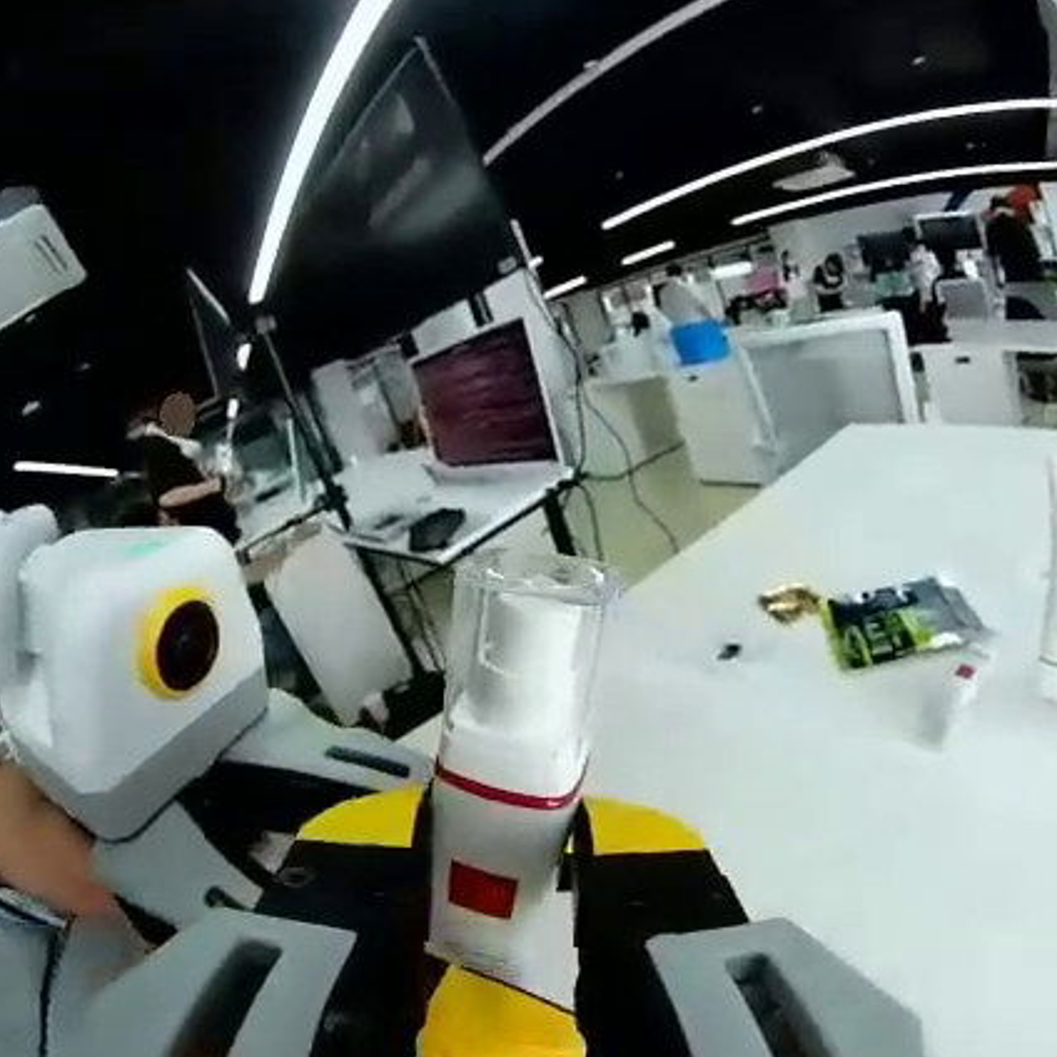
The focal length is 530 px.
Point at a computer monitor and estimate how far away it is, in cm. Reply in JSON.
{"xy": [482, 397], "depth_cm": 82.0}
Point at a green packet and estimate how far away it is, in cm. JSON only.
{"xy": [881, 626], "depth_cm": 39.0}
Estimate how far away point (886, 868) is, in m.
0.204
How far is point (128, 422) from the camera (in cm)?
400.7
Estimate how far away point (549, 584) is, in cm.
8.9
